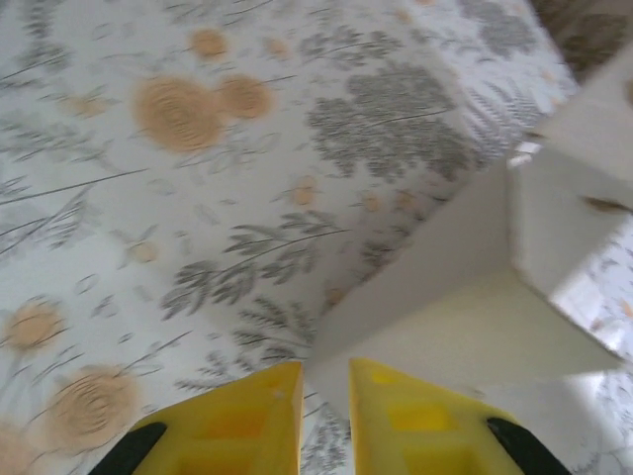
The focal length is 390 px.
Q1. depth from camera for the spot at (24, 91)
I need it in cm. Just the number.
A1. 17.1

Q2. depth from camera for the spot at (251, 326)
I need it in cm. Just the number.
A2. 18.4

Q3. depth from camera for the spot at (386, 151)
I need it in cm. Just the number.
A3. 26.7

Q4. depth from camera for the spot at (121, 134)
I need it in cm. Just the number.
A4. 18.5

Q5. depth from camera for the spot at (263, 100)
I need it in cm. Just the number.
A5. 23.3

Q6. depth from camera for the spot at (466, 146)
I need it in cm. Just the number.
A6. 31.4

